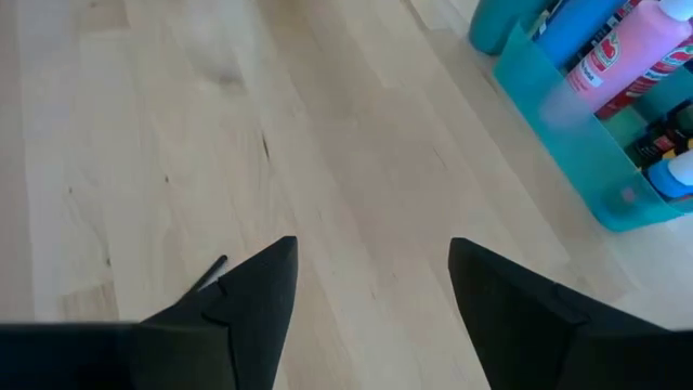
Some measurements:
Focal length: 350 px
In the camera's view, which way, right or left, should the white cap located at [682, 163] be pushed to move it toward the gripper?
Left
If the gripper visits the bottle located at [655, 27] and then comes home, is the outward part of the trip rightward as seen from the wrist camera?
Yes
